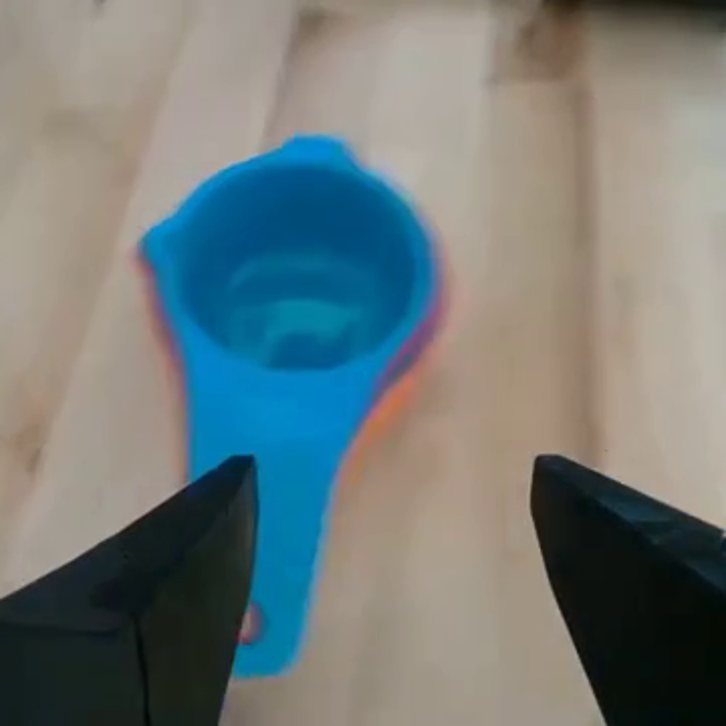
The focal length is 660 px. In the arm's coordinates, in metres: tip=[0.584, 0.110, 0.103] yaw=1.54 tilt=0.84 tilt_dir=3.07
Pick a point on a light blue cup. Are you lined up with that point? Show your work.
Light blue cup: pixel (291, 261)
Spot straight below the gripper: (368, 580)
Offset right in the picture ≈ -0.026 m
Offset up in the picture ≈ 0.091 m
Picture right, in the arm's axes = (cos(yaw), sin(yaw)) = (cos(1.54), sin(1.54)) = (0.031, 1.000)
Picture up, in the arm's axes = (-sin(yaw), cos(yaw)) = (-1.000, 0.031)
Move = offset right · picture right + offset up · picture up = -0.026 · (0.031, 1.000) + 0.091 · (-1.000, 0.031) = (-0.092, -0.023) m
Target = tip + move = (0.584, 0.110) + (-0.092, -0.023) = (0.492, 0.087) m
Length of the move = √((-0.092)² + (-0.023)²) = 0.095 m
Lined up (within 0.02 m)? 0.095 ≥ 0.02, so no
